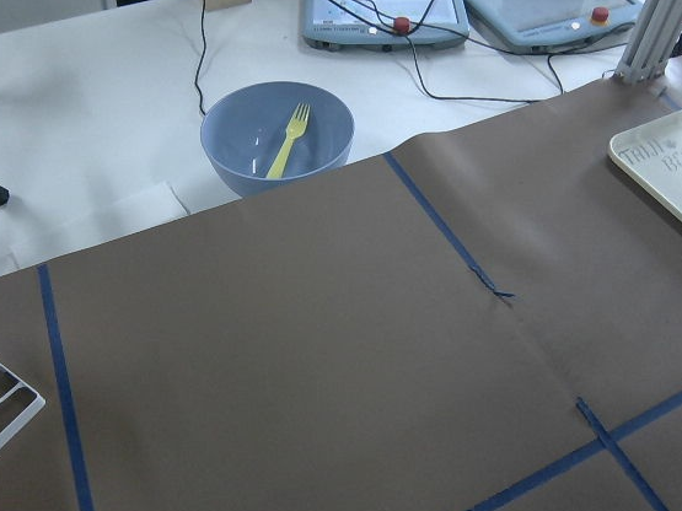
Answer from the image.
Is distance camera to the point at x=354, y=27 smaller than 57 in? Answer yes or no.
Yes.

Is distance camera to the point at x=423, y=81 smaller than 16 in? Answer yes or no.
No.

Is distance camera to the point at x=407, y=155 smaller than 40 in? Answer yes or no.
Yes.

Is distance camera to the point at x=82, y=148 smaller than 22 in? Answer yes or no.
No.

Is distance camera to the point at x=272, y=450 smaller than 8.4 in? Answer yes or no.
No.

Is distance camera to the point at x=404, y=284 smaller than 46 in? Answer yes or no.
Yes.

